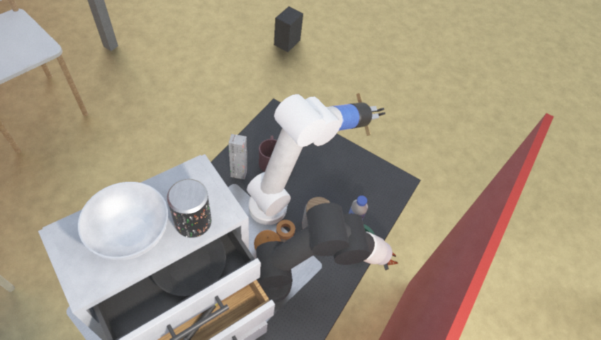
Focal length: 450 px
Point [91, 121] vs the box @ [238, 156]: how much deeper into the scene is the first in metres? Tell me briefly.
About 1.09 m.
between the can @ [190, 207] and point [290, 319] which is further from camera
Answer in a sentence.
Point [290, 319] is farther.
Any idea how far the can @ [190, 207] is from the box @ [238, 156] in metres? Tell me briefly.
About 0.59 m.
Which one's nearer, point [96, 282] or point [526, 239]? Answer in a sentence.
Point [96, 282] sits closer.
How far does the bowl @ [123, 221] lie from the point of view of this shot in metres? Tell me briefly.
Around 0.91 m.
